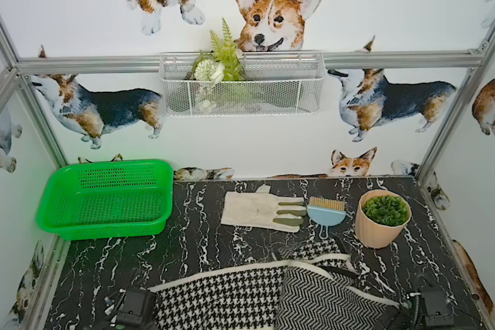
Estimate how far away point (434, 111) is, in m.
1.097
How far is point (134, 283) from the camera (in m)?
1.005
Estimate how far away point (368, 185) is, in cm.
123.5
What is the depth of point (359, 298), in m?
0.953
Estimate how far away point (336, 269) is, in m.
0.964
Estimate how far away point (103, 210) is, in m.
1.163
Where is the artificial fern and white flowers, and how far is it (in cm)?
(221, 66), 83.3 cm
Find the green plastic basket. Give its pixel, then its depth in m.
(78, 200), 1.185 m
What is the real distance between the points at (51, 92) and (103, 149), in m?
0.220
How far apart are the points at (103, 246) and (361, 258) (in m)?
0.743
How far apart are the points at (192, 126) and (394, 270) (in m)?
0.717
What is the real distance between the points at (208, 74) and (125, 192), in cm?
53.0
